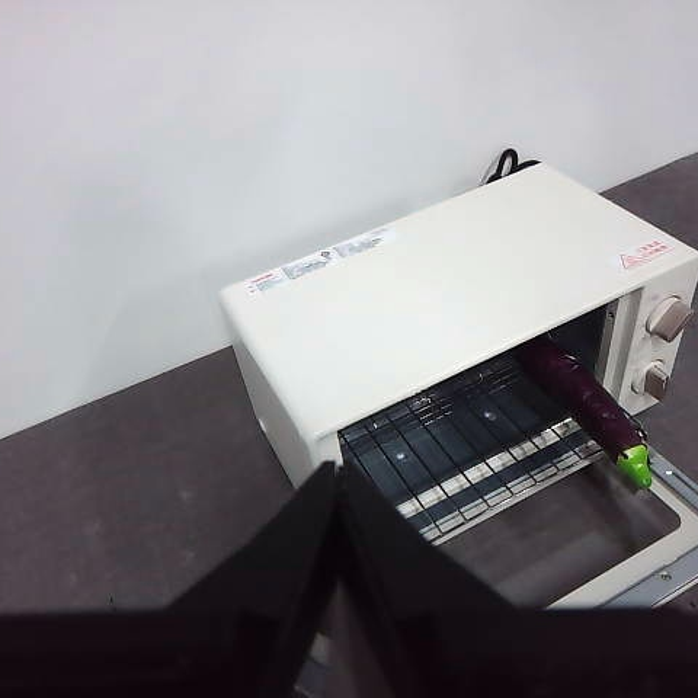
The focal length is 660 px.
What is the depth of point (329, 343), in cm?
52.4
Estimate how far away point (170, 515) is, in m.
0.677
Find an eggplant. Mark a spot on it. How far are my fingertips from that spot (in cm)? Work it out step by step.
Where the fingertips would meet: at (341, 508), depth ≈ 12.3 cm
Eggplant: at (553, 370), depth ≈ 58.2 cm
Ahead = object depth − fingertip depth = 58.2 − 12.3 = 45.9 cm
Right of the fingertips ≈ 19.0 cm
Down from the fingertips ≈ -1.2 cm
Distance = √(ahead² + right² + down²) = √(45.9² + 19.0² + (-1.2)²) = 49.7 cm
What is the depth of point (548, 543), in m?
0.592
